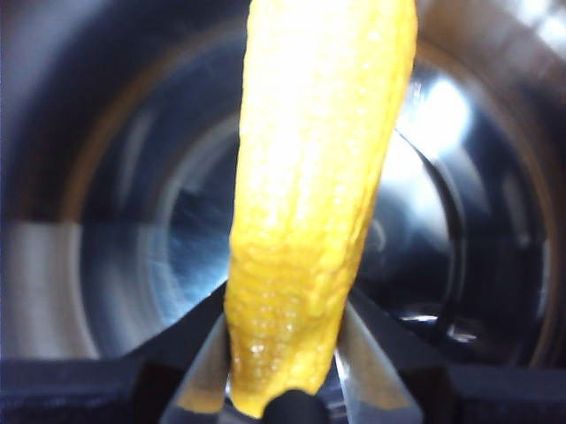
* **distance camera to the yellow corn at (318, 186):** 3.9 inches
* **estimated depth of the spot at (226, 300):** 4.6 inches
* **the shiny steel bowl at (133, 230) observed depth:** 7.2 inches
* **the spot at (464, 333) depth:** 6.3 inches
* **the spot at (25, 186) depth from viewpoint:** 5.9 inches
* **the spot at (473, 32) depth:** 5.2 inches
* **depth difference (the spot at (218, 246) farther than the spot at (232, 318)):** 3.1 inches
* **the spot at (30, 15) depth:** 5.1 inches
